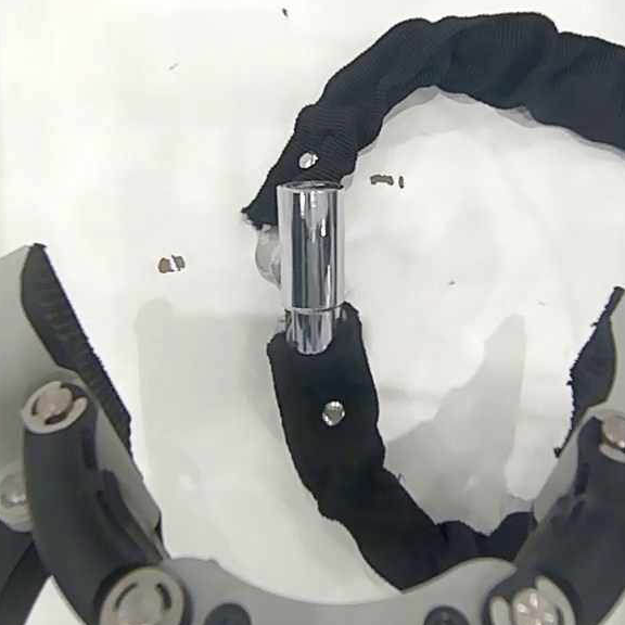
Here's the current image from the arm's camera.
Q1. Edge to edge, how wide is the chrome cylinder (inches)? Reply in plain English.
A1. Somewhere near 0.7 inches.

Q2. How long would the chrome cylinder be if I held it up to a ruler (inches)? Reply in plain English.
A2. Approximately 1.9 inches.

Q3. Depth of the chrome cylinder from the viewer (inches)? Reply in plain English.
A3. It's 5.3 inches away.

